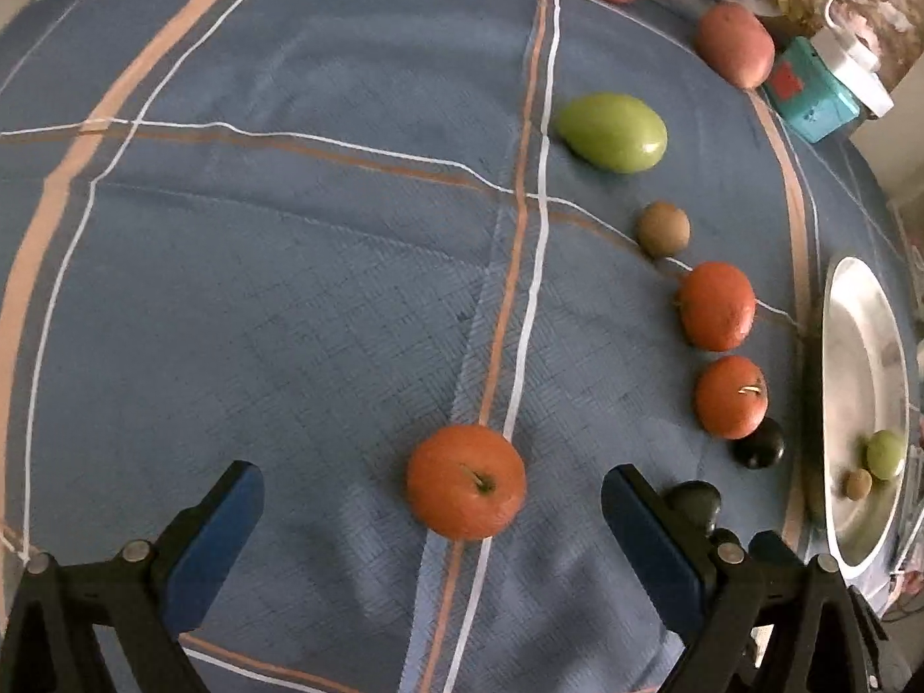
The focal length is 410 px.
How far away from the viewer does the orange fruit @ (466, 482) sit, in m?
Approximately 0.11 metres.
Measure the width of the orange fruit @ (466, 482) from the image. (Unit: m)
Approximately 0.04 metres.
